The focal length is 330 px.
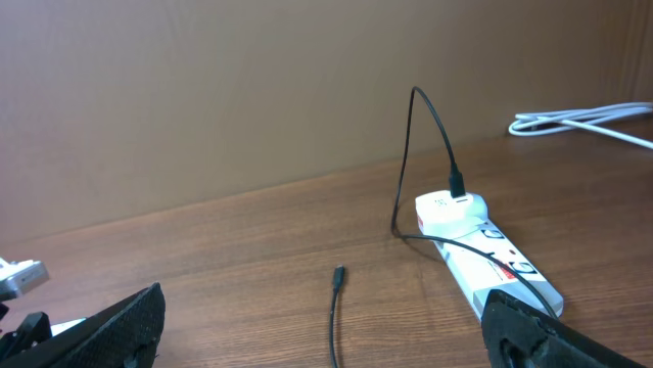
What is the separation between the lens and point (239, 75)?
1.817ft

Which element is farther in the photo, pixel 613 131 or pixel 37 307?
pixel 613 131

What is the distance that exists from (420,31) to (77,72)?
57.5 centimetres

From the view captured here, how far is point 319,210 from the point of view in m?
0.517

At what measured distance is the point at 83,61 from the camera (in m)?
0.545

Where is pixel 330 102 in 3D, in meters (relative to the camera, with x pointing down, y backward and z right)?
(-0.141, -0.575, 0.007)

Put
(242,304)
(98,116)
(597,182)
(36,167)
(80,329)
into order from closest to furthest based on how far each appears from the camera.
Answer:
(80,329) < (242,304) < (597,182) < (98,116) < (36,167)

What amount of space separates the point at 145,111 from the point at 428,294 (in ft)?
1.800

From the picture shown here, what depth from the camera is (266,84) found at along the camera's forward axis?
56.1 cm

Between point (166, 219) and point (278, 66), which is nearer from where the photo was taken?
point (278, 66)

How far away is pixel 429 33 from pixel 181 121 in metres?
0.447

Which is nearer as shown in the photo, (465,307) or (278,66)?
(465,307)

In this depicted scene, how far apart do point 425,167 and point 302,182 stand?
0.222 metres

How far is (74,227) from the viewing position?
2.282 ft

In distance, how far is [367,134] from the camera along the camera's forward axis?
1.969ft

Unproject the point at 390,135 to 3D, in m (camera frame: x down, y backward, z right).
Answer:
(-0.088, -0.600, 0.116)

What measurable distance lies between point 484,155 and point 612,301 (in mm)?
311

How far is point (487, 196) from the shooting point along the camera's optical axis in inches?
17.30

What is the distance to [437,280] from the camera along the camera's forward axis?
33.3 cm

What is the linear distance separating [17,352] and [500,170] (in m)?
0.582

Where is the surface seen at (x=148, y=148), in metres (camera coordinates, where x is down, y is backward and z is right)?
(-0.066, -0.614, -0.333)

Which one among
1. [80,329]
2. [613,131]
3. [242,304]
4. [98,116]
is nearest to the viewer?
[80,329]

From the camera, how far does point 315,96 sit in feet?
1.871
